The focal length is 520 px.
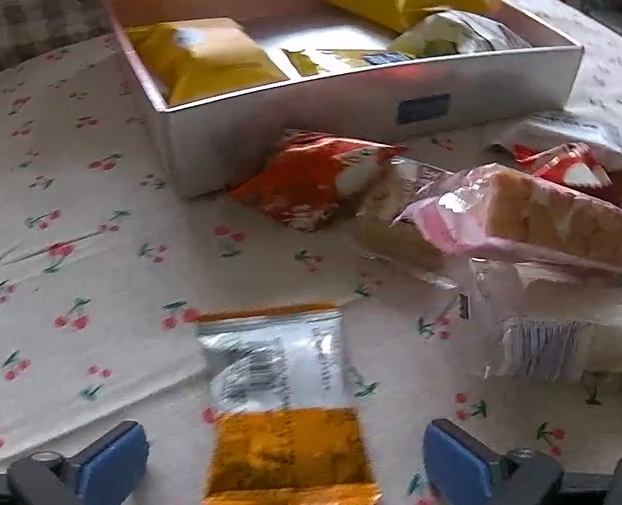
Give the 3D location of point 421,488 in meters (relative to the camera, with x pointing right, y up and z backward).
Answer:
(0.035, -0.072, -0.145)

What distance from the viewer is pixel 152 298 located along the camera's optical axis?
0.195 meters

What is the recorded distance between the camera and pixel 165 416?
0.161m

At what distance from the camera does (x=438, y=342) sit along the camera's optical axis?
0.182 metres

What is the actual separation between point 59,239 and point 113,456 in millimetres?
133

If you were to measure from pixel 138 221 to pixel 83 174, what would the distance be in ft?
0.178

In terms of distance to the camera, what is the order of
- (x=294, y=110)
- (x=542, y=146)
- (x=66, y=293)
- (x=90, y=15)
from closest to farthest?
1. (x=66, y=293)
2. (x=294, y=110)
3. (x=542, y=146)
4. (x=90, y=15)

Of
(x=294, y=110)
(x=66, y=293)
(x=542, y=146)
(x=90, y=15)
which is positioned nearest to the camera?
(x=66, y=293)

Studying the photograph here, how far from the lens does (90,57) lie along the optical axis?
341 mm

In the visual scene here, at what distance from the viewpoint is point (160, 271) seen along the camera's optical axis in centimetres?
20.4

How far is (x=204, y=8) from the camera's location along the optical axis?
355 millimetres

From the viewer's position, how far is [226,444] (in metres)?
0.143

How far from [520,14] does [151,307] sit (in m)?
0.303

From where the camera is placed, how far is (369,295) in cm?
19.7

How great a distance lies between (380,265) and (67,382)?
12.9 centimetres

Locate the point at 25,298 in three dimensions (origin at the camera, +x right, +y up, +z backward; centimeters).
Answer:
(-12.0, -1.7, -19.4)

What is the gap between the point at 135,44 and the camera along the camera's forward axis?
280mm

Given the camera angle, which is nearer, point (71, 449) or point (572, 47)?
point (71, 449)

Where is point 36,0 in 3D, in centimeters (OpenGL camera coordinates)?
(-21.2, 20.7, -33.4)

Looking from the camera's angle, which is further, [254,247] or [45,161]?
[45,161]

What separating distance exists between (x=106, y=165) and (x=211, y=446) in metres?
0.165

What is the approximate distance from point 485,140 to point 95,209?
20.2 cm

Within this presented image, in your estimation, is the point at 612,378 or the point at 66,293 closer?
the point at 612,378
